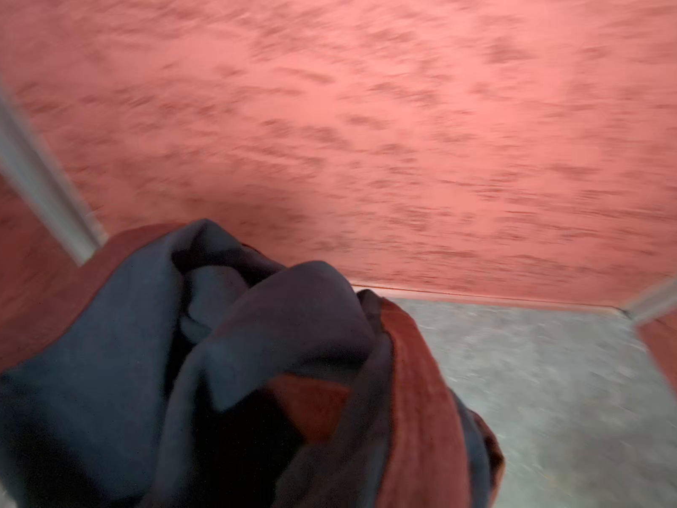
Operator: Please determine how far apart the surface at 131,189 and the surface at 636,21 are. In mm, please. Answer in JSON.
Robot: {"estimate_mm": 645}
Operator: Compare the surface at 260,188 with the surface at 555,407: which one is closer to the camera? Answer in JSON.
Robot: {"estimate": "surface at 260,188"}
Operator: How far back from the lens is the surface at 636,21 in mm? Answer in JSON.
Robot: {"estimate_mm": 277}
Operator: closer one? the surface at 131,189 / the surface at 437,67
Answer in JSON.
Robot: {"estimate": "surface at 437,67"}
